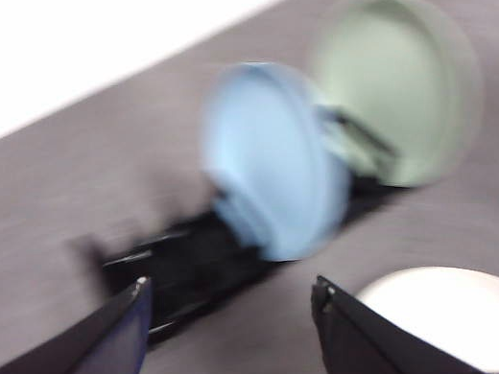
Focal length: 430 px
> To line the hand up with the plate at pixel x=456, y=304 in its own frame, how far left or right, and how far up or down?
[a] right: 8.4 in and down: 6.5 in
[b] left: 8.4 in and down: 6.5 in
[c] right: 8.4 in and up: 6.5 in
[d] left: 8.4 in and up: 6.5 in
[a] right: 8.4 in and down: 6.5 in
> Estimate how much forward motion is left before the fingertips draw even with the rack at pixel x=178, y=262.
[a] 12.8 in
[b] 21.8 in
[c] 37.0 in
[a] 12.8 in
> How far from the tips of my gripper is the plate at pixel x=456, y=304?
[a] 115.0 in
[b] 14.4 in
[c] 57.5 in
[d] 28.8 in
[b] 14.4 in
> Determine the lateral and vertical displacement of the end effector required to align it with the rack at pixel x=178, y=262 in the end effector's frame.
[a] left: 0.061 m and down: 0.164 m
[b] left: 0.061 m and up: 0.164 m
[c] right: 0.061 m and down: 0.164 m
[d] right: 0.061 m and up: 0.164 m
[a] left: 0.061 m and down: 0.164 m
